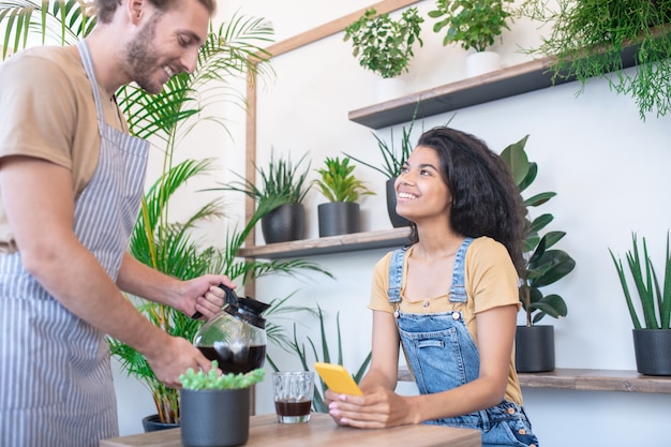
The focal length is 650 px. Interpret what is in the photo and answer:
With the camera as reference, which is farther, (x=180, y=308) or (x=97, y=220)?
(x=180, y=308)

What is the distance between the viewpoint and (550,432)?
2.43 metres

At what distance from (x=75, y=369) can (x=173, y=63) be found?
0.61m

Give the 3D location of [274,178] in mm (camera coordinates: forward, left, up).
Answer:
(3410, 319, 237)

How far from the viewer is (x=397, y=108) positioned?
9.03ft

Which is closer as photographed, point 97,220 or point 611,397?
point 97,220

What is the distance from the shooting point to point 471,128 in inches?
109

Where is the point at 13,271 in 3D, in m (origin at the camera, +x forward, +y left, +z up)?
(1.08, 0.54, -0.08)

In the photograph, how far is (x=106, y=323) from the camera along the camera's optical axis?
104 cm

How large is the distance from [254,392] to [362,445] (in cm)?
261

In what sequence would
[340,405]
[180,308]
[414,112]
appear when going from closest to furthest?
[340,405]
[180,308]
[414,112]

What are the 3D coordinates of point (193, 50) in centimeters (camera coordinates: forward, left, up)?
(131, 29, 35)

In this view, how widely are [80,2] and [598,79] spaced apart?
1.96 metres

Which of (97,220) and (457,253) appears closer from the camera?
(97,220)

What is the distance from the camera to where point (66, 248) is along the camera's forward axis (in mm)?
997

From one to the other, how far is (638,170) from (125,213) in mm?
1846

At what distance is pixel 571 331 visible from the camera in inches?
94.8

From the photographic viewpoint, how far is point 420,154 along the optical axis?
183 centimetres

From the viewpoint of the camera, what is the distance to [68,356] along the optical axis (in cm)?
112

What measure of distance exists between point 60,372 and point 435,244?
101cm

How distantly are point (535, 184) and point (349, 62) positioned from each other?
120 cm

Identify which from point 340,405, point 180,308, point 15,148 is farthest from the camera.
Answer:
point 180,308

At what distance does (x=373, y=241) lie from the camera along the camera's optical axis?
107 inches
